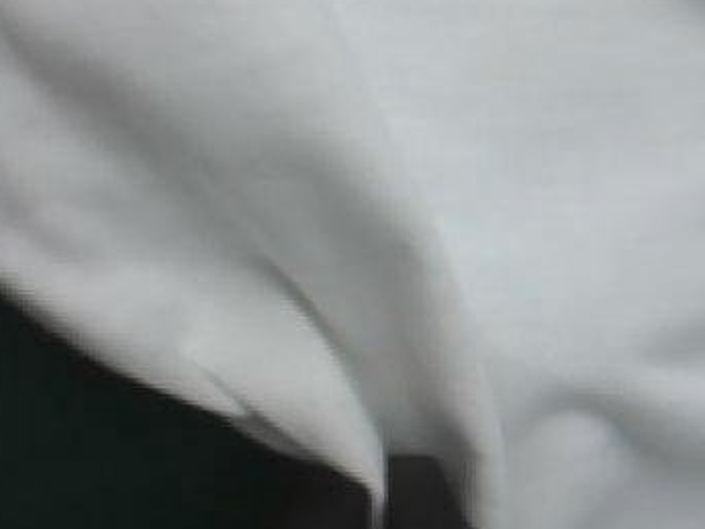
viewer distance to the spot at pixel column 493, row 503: 12 cm
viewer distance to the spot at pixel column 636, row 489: 13 cm
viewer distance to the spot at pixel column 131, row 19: 11 cm
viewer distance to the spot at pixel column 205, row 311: 11 cm
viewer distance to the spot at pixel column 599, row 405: 12 cm
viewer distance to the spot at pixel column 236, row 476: 12 cm
